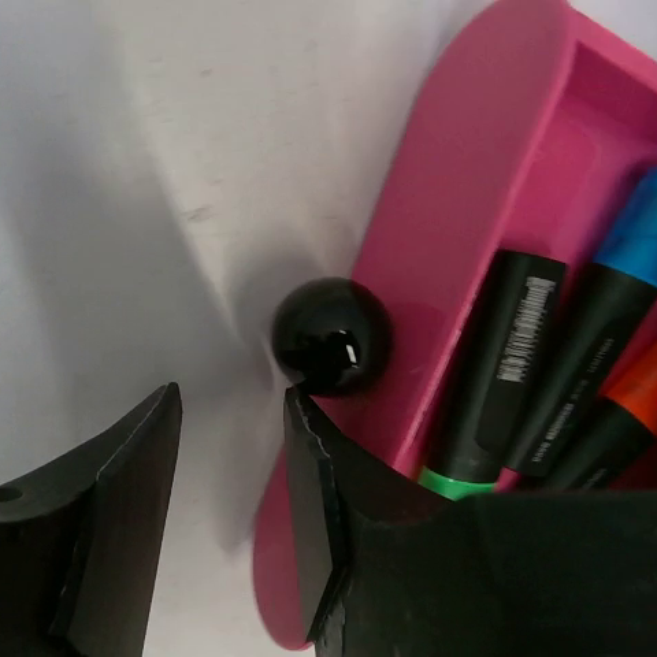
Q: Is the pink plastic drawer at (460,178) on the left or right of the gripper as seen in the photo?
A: The pink plastic drawer at (460,178)? right.
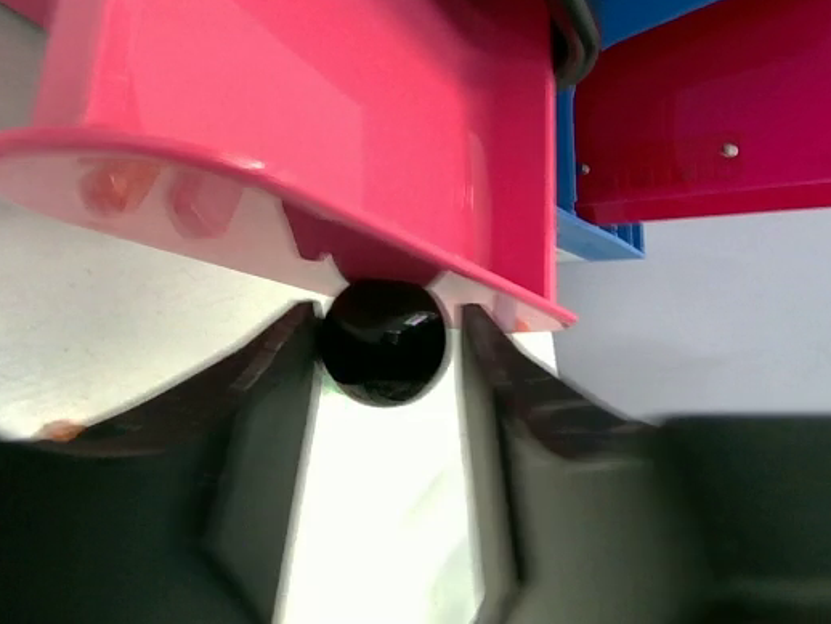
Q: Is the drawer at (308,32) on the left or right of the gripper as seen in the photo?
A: The drawer at (308,32)? left.
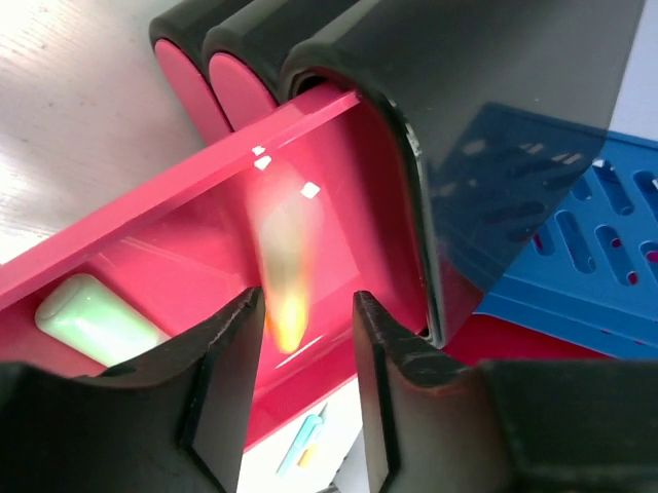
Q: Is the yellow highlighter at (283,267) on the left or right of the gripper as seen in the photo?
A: The yellow highlighter at (283,267)? left.
